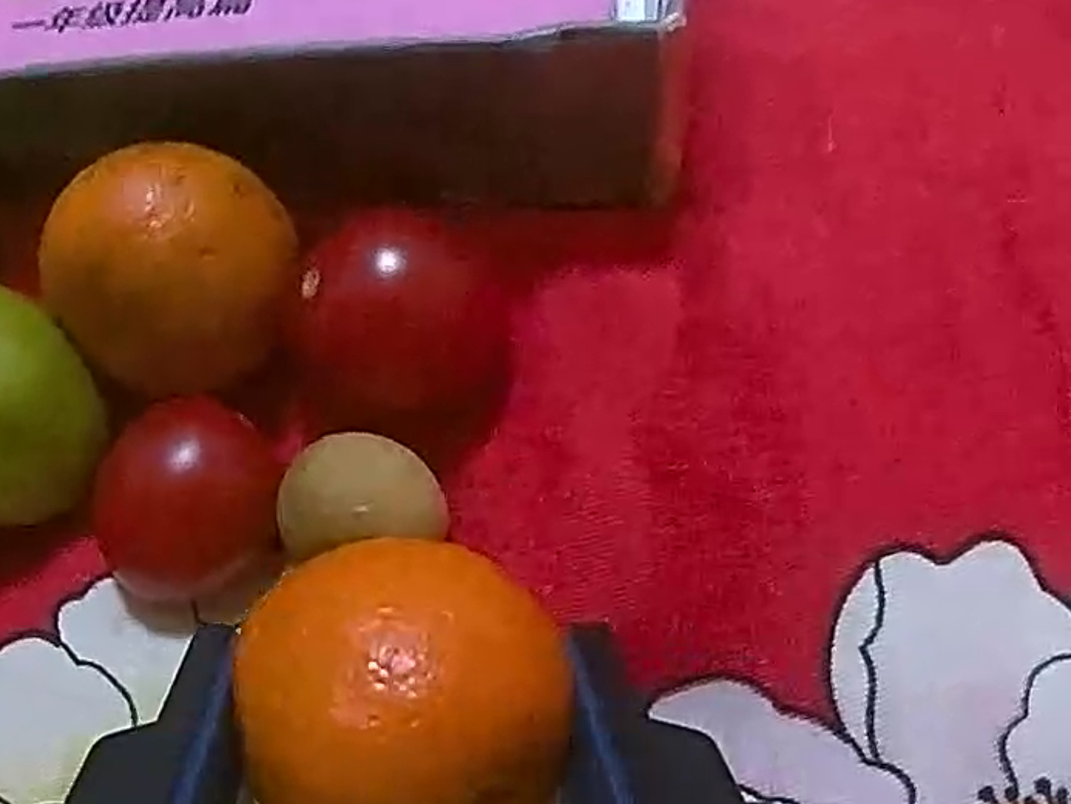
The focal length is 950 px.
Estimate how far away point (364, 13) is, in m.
0.18
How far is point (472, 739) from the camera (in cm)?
9.4
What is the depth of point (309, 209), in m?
0.16
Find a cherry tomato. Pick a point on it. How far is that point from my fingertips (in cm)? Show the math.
Where the fingertips would meet: at (416, 667), depth: about 12.9 cm
Cherry tomato: at (190, 479), depth: about 13.1 cm
Ahead = object depth - fingertip depth = 13.1 - 12.9 = 0.2 cm
Right of the fingertips: about -3.2 cm
Down from the fingertips: about -2.6 cm
Distance = sqrt(ahead^2 + right^2 + down^2) = sqrt(0.2^2 + (-3.2)^2 + (-2.6)^2) = 4.1 cm
